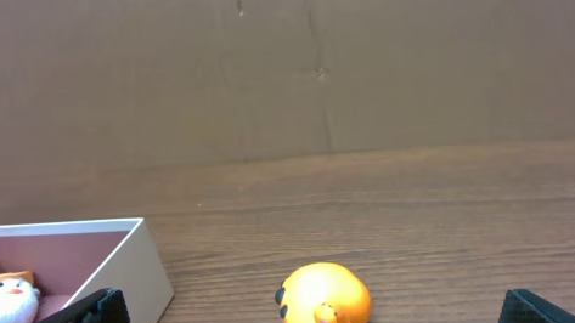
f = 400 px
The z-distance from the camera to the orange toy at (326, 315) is 24.1 cm.
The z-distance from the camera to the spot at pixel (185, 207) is 56.6 cm.
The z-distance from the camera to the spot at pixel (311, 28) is 56.0 cm.
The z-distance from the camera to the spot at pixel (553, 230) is 37.2 cm.
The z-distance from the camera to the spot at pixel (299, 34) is 56.8 cm.
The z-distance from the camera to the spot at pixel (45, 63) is 67.4 cm.
